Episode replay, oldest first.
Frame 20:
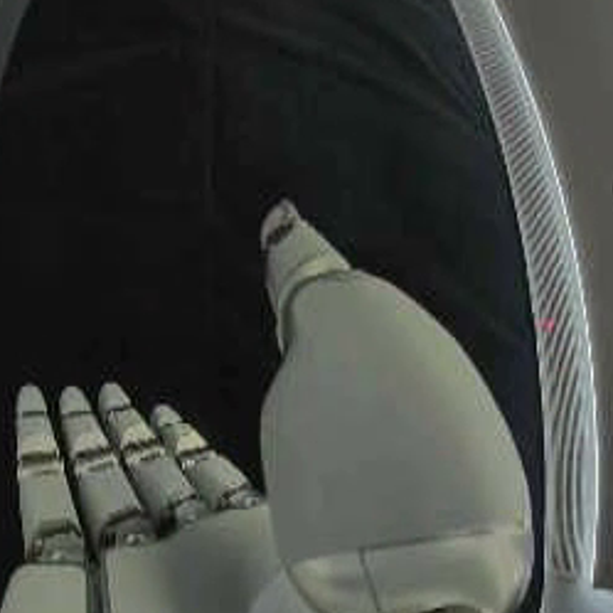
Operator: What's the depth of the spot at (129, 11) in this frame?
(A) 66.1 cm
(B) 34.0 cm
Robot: A
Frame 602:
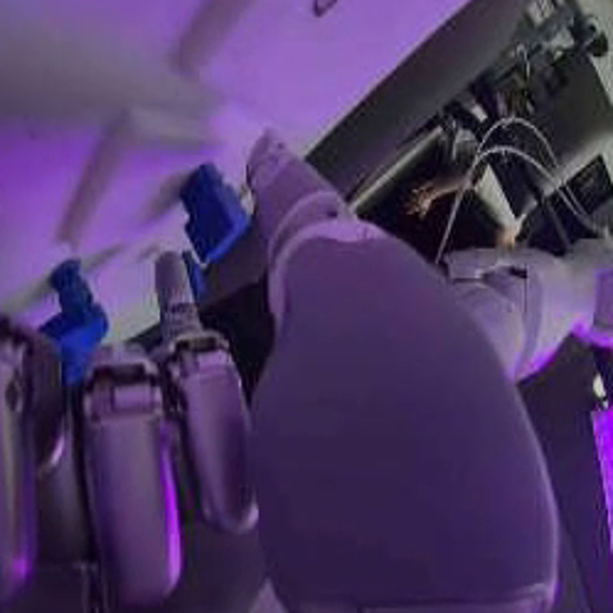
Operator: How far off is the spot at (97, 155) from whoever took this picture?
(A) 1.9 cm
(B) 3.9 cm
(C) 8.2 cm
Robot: C
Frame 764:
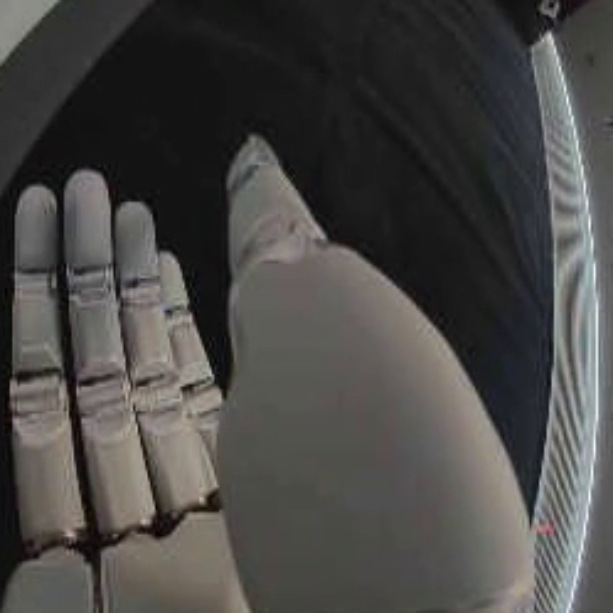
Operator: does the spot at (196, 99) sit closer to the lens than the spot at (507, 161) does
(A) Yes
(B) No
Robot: A
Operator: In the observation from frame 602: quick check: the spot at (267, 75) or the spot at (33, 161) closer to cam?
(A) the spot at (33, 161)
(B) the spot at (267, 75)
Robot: A
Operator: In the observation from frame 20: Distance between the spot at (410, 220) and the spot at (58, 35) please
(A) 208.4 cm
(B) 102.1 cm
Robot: B
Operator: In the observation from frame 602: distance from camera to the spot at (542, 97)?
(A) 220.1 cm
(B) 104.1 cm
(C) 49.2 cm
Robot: B
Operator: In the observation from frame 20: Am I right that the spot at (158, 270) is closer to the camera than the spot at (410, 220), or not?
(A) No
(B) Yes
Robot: B
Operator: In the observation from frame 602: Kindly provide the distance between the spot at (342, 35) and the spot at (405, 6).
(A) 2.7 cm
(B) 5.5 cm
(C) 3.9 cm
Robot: C
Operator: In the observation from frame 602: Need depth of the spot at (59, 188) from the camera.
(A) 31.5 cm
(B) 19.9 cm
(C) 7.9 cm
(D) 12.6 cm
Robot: C
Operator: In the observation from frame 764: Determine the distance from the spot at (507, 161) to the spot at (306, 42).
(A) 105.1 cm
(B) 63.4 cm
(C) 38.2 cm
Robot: A
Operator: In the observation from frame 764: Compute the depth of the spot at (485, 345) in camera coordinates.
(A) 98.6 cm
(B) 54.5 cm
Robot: A
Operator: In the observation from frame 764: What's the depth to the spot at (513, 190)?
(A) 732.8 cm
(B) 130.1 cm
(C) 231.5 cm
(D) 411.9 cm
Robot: B
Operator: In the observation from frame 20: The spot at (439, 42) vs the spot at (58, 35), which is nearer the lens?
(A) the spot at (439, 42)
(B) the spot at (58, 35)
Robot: B
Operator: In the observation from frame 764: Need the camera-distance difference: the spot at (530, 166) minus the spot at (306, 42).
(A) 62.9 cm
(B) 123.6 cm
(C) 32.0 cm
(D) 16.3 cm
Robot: A
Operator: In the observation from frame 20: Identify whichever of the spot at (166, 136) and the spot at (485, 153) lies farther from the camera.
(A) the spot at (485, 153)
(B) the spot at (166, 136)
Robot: A
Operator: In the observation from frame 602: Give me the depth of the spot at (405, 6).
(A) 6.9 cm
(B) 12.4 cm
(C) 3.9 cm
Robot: B
